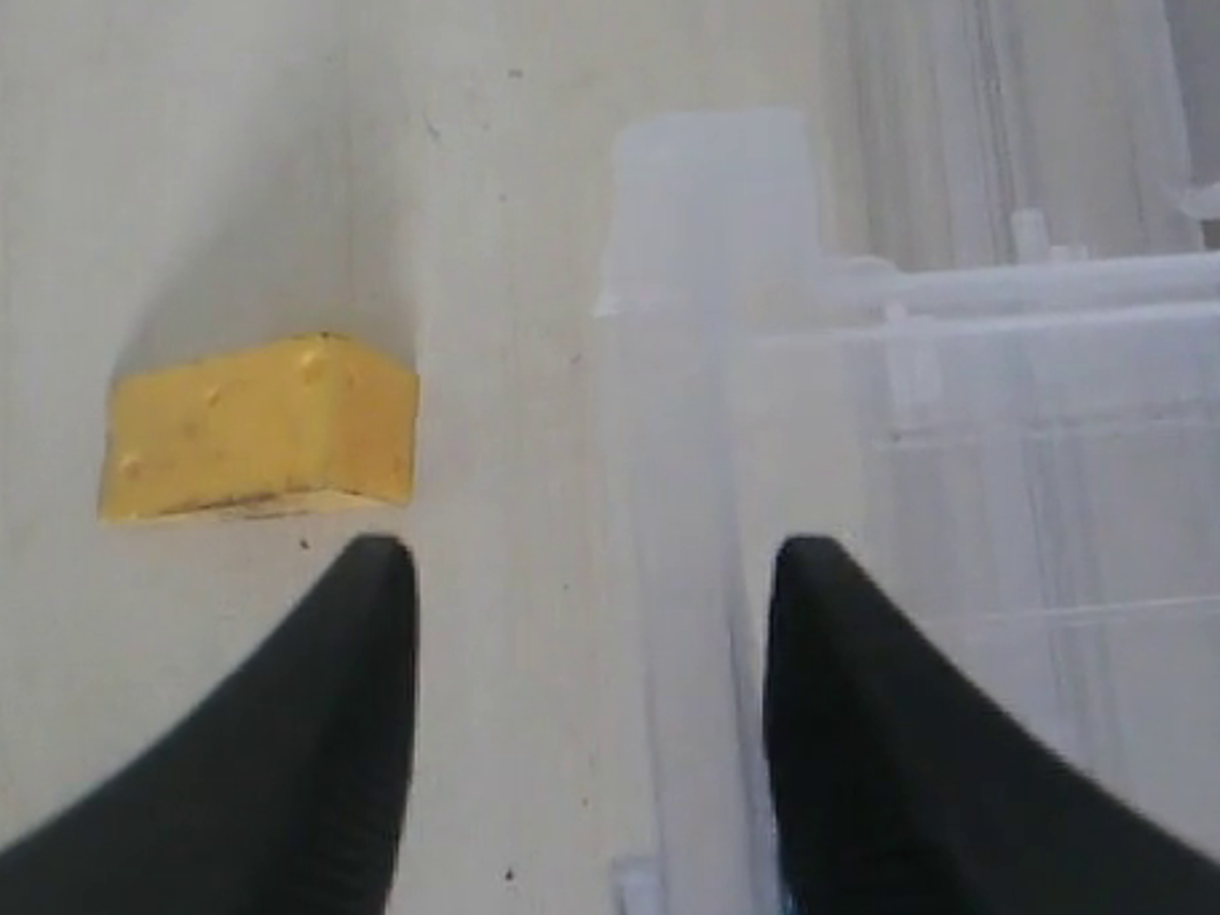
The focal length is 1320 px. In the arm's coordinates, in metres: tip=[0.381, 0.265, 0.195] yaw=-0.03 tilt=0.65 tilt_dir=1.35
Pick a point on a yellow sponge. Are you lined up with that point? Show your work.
Yellow sponge: pixel (300, 424)
Going straight down, the gripper lands at: (467, 646)
Offset right in the image ≈ -0.040 m
Offset up in the image ≈ 0.045 m
Image right, in the arm's axes = (cos(yaw), sin(yaw)) = (cos(-0.03), sin(-0.03)) = (1.000, -0.030)
Image up, in the arm's axes = (-sin(yaw), cos(yaw)) = (0.030, 1.000)
Move = offset right * image right + offset up * image up = -0.040 * (1.000, -0.030) + 0.045 * (0.030, 1.000) = (-0.039, 0.046) m
Goal = tip + move = (0.381, 0.265) + (-0.039, 0.046) = (0.342, 0.311) m
Distance to move = sqrt((-0.039)^2 + 0.046^2) = 0.060 m
Lined up (within 0.02 m)? 0.060 >= 0.02, so no
